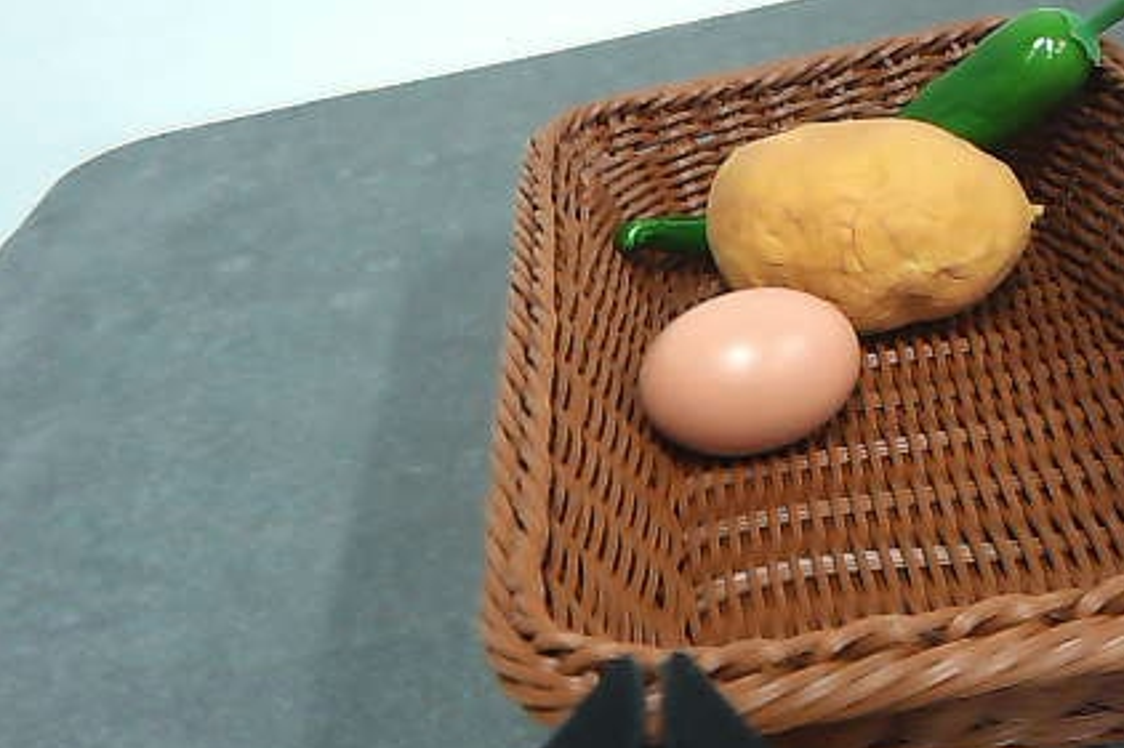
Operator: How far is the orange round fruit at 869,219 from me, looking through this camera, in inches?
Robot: 13.0
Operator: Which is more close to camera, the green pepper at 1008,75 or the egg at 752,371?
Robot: egg
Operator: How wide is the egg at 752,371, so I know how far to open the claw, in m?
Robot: 0.042
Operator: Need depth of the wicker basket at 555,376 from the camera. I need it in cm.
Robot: 28.8
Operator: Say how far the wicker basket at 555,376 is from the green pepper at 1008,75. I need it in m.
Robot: 0.187
